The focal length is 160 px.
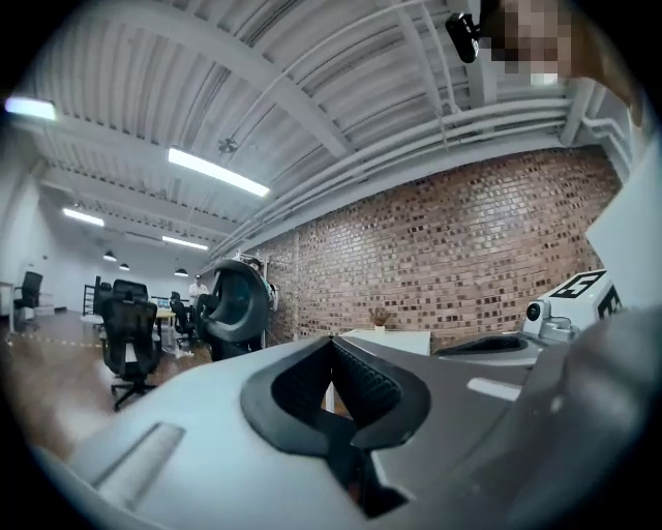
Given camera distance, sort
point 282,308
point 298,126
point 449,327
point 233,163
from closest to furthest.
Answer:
point 449,327, point 298,126, point 233,163, point 282,308

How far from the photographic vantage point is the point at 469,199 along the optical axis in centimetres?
119.6

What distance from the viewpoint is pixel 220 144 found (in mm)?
1028

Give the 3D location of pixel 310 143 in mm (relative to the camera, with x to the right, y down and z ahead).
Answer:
(-260, -1494, 1697)

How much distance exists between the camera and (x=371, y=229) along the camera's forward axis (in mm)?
1813

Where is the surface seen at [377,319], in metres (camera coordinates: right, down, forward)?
(0.431, 0.549, 1.398)

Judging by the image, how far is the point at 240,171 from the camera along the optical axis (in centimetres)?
200.7

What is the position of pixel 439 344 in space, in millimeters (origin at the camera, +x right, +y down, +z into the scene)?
(986, 760, 1171)

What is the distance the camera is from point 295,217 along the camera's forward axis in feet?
9.020

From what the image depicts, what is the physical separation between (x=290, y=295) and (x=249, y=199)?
188.0 centimetres

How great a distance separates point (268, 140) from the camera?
62.19 inches

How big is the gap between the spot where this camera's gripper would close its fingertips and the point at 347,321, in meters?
1.810

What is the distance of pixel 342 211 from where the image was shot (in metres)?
2.128

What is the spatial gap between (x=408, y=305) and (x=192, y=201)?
4101 millimetres

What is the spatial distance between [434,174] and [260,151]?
2.184 meters

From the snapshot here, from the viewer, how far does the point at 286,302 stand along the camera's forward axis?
2.500 metres

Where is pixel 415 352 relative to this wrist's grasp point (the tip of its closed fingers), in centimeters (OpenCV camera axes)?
(53.9, 54.2, 75.7)

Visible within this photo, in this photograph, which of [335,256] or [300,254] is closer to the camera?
[335,256]

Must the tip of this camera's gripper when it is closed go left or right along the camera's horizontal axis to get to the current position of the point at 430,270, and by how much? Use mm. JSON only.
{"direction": "right", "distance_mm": 941}

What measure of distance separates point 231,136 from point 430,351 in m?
2.781

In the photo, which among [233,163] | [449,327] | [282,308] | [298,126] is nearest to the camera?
[449,327]

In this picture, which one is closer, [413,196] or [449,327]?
[449,327]

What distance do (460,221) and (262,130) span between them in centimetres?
236.7

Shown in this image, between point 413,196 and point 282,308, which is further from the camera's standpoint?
point 282,308

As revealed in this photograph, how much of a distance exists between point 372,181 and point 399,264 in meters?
1.157

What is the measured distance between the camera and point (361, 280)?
1780 mm

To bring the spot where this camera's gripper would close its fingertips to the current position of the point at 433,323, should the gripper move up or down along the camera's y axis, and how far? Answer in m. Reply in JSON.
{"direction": "down", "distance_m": 0.521}
